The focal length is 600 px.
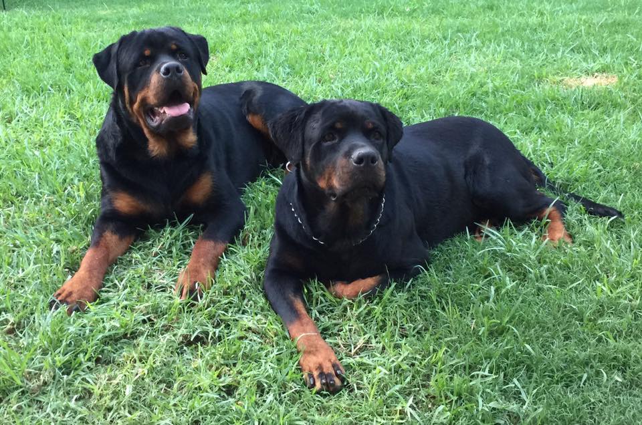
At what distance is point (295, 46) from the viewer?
6.61 m

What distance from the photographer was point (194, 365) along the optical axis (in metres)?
2.47

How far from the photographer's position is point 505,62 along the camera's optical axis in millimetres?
6055

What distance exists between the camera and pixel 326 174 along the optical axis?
279cm

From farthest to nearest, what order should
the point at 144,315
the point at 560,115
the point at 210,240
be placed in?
the point at 560,115
the point at 210,240
the point at 144,315

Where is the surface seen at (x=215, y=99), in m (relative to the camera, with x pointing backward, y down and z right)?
(-4.37, -0.82, -0.77)

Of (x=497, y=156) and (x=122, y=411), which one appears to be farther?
(x=497, y=156)

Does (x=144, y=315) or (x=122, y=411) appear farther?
(x=144, y=315)

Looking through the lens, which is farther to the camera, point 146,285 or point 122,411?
point 146,285

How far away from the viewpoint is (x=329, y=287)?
3.01m

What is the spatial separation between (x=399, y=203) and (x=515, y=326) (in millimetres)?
904

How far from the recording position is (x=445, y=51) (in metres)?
6.45

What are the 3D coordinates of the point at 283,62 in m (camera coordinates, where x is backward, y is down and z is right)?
(-6.12, -1.53, -0.38)

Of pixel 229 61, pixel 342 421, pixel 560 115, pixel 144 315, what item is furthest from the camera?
pixel 229 61

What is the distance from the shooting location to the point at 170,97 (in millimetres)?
3291

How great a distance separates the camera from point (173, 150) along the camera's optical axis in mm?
3482

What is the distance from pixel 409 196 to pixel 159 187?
143 centimetres

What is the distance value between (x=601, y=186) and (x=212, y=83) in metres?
3.51

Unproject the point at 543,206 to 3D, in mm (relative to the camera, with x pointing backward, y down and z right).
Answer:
(-3541, -37, 1307)

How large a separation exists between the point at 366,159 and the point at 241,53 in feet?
13.5

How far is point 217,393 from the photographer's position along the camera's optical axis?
2342 mm

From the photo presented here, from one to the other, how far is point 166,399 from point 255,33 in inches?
217

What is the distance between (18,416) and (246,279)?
3.93 ft
